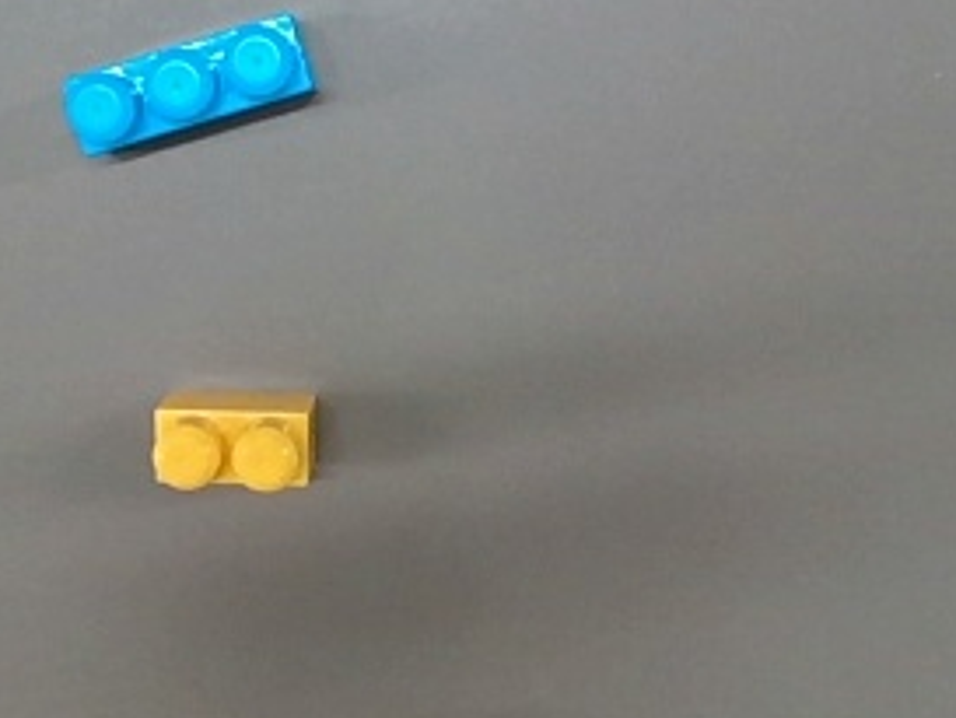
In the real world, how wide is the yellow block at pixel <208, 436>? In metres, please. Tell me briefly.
I'd estimate 0.036 metres.
